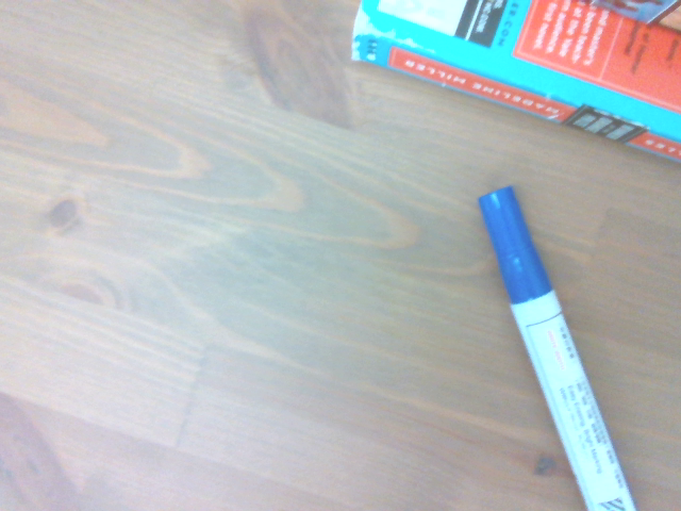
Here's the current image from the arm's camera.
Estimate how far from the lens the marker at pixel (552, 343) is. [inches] 8.9 inches
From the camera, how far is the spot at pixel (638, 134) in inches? 8.5 inches
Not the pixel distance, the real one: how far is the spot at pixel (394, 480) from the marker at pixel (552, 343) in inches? 3.2 inches
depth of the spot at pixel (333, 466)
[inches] 9.8 inches
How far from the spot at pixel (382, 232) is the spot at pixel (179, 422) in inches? 4.2 inches
